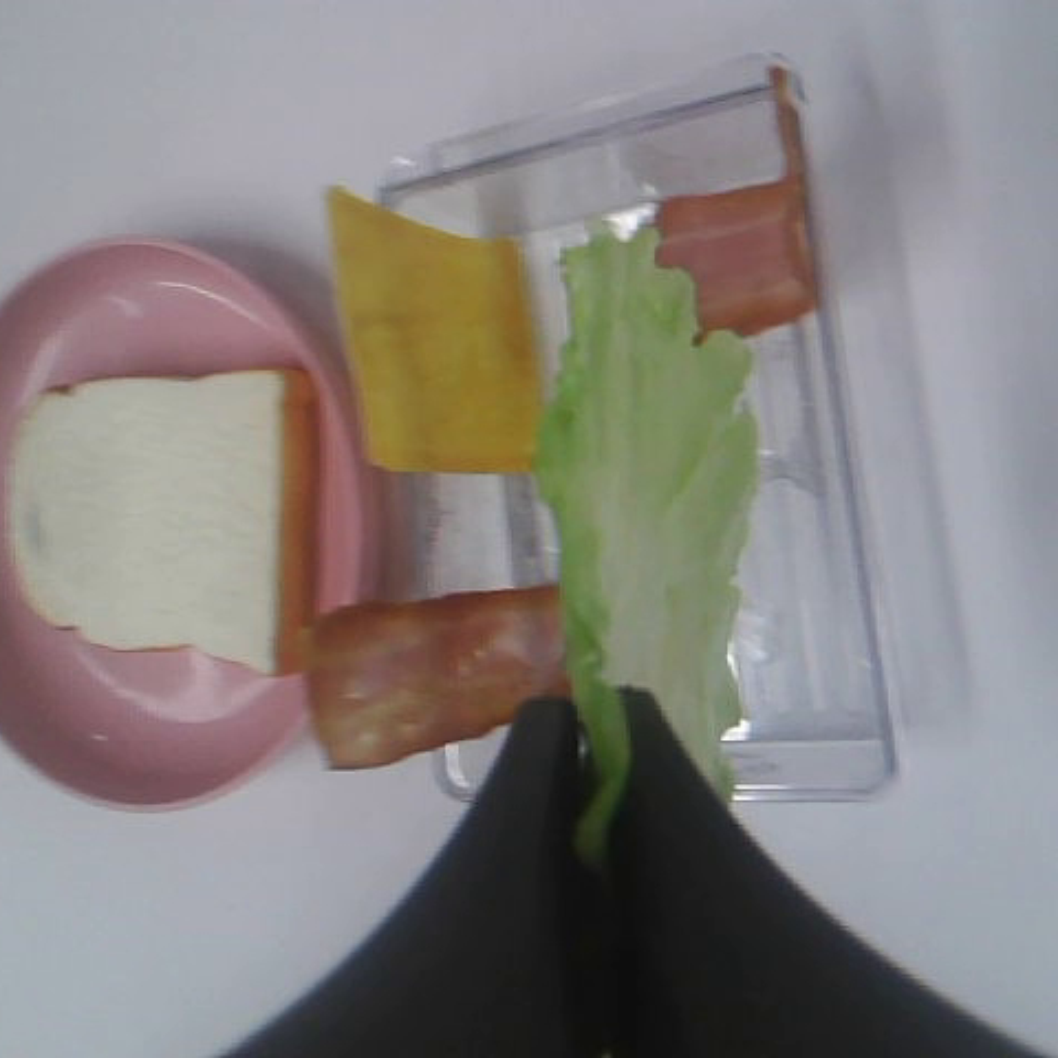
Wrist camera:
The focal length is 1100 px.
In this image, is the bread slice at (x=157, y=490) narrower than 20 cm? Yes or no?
Yes

